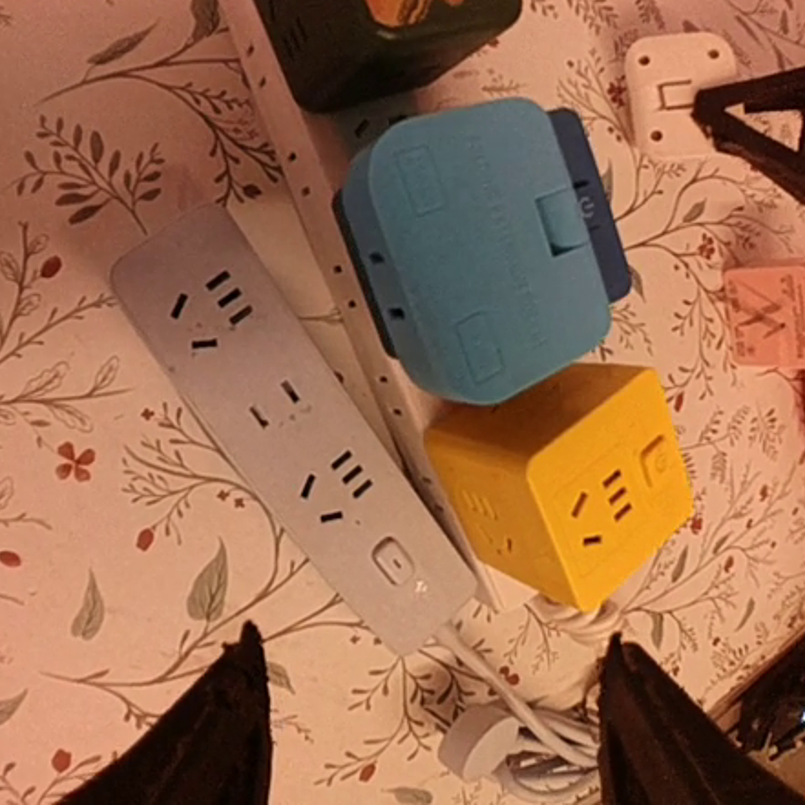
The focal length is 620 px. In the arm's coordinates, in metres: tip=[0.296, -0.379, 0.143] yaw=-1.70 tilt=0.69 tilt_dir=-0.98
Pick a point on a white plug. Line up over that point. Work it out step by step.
White plug: pixel (196, 292)
Going straight down, the gripper lands at: (235, 501)
Offset right in the picture ≈ -0.017 m
Offset up in the picture ≈ 0.071 m
Picture right, in the arm's axes = (cos(yaw), sin(yaw)) = (cos(-1.70), sin(-1.70)) = (-0.129, -0.992)
Picture up, in the arm's axes = (-sin(yaw), cos(yaw)) = (0.992, -0.129)
Move = offset right × picture right + offset up × picture up = -0.017 × (-0.129, -0.992) + 0.071 × (0.992, -0.129) = (0.073, 0.008) m
Goal = tip + move = (0.296, -0.379) + (0.073, 0.008) = (0.369, -0.371) m
Distance to move = √(0.073² + 0.008²) = 0.073 m
Already lined up (within 0.02 m)? 0.073 ≥ 0.02, so no
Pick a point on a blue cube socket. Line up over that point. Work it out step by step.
Blue cube socket: pixel (460, 216)
Going straight down, the gripper lands at: (235, 501)
Offset right in the picture ≈ 0.025 m
Offset up in the picture ≈ 0.082 m
Picture right, in the arm's axes = (cos(yaw), sin(yaw)) = (cos(-1.70), sin(-1.70)) = (-0.129, -0.992)
Picture up, in the arm's axes = (-sin(yaw), cos(yaw)) = (0.992, -0.129)
Move = offset right × picture right + offset up × picture up = 0.025 × (-0.129, -0.992) + 0.082 × (0.992, -0.129) = (0.078, -0.035) m
Goal = tip + move = (0.296, -0.379) + (0.078, -0.035) = (0.374, -0.414) m
Distance to move = √(0.078² + (-0.035)²) = 0.085 m
Already lined up (within 0.02 m)? 0.085 ≥ 0.02, so no
